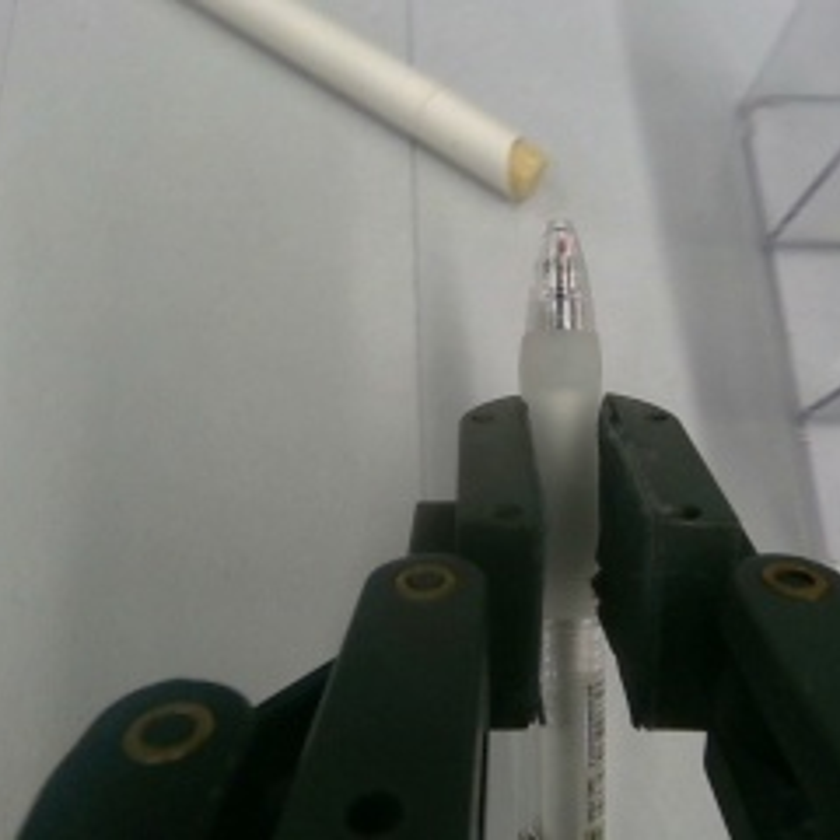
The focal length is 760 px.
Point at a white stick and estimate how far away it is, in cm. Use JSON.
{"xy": [341, 61], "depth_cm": 16.9}
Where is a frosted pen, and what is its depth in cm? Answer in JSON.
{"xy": [561, 341], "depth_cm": 9.5}
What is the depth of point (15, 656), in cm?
13.6
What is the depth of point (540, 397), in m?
0.095
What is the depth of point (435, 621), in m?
0.062
